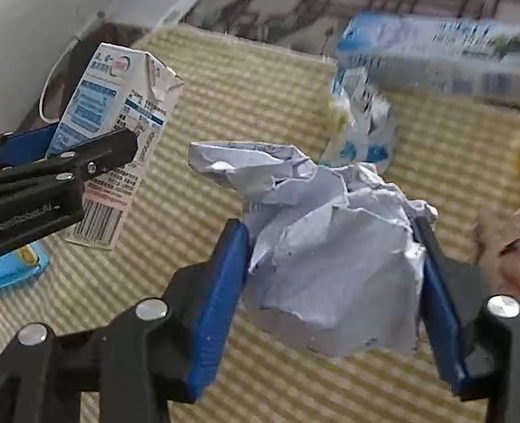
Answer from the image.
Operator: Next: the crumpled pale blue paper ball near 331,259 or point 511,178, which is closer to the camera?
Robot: The crumpled pale blue paper ball near 331,259
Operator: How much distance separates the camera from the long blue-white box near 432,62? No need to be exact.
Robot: 0.26 meters
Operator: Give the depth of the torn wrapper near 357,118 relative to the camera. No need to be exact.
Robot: 0.27 meters
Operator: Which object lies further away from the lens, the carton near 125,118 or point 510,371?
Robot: The carton near 125,118
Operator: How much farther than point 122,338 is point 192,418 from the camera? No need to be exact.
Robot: 0.18 meters
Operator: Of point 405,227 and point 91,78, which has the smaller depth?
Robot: Point 405,227
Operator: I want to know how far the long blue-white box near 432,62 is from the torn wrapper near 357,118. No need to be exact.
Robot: 0.07 meters
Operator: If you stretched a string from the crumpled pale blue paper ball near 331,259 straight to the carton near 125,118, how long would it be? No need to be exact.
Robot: 0.15 meters
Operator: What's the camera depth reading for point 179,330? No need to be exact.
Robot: 0.08 meters
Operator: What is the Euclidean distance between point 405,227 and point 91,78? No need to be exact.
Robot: 0.20 meters
